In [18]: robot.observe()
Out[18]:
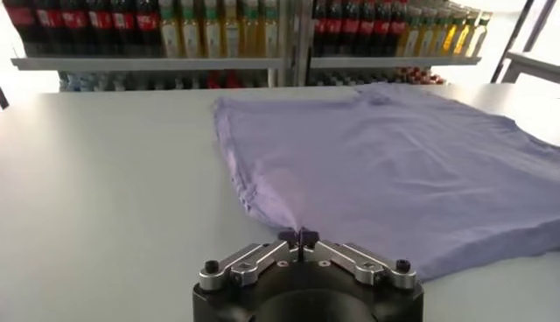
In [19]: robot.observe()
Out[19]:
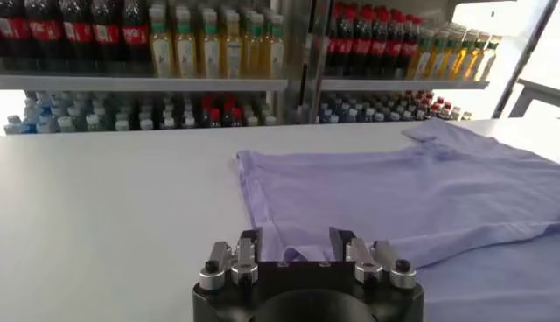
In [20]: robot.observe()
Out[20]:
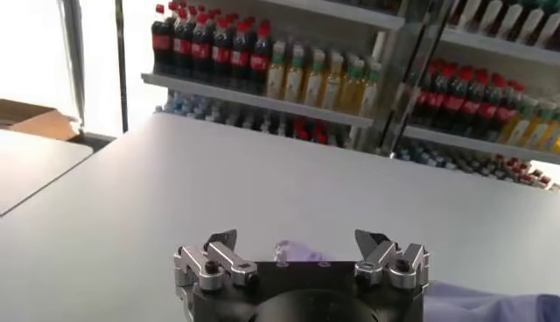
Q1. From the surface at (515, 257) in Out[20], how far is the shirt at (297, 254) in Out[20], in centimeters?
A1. 31.6

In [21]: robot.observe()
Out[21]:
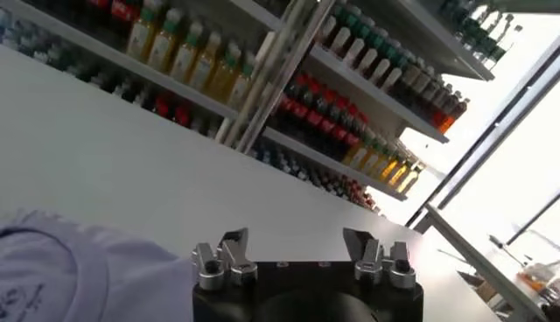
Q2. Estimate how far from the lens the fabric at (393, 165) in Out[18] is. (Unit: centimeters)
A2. 40.6

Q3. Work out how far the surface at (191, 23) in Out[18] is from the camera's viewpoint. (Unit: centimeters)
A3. 100.3

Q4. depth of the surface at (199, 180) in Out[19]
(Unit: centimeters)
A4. 35.5

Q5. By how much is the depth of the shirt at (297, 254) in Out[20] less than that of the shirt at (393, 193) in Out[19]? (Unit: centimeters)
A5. 5.8

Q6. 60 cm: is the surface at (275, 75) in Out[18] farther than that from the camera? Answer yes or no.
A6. yes

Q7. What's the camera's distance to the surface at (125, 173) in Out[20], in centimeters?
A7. 38.8

